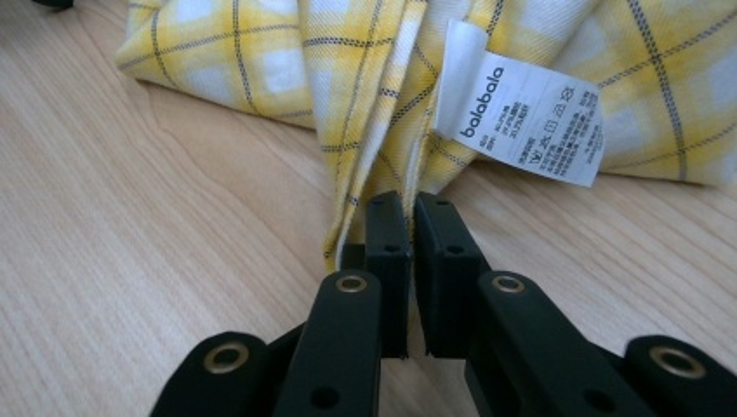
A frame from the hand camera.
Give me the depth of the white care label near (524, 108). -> Approx. 11.2 cm.
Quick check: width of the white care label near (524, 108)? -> Approx. 2.9 cm.
